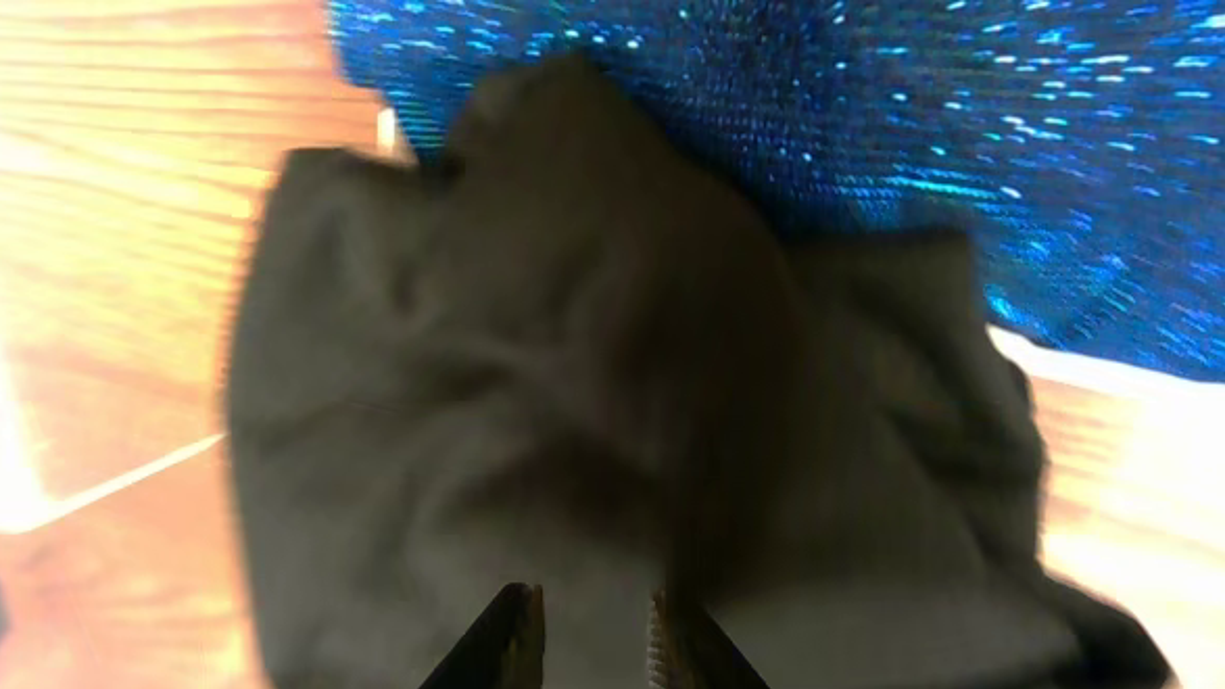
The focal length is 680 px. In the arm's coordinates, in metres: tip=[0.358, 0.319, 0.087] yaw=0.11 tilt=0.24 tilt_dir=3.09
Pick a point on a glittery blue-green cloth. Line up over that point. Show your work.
Glittery blue-green cloth: at (1046, 124)
Spot straight below the gripper: (652, 447)
Error right in the picture ≈ 0.069 m
Error up in the picture ≈ 0.065 m
Picture right, in the arm's axes = (cos(yaw), sin(yaw)) = (cos(0.11), sin(0.11)) = (0.994, 0.110)
Picture up, in the arm's axes = (-sin(yaw), cos(yaw)) = (-0.110, 0.994)
Move = error right × picture right + error up × picture up = 0.069 × (0.994, 0.110) + 0.065 × (-0.110, 0.994) = (0.061, 0.072) m
Target = tip + move = (0.358, 0.319) + (0.061, 0.072) = (0.419, 0.391) m
Distance to move = √(0.061² + 0.072²) = 0.094 m
Lined up already (within 0.02 m)? 0.094 ≥ 0.02, so no
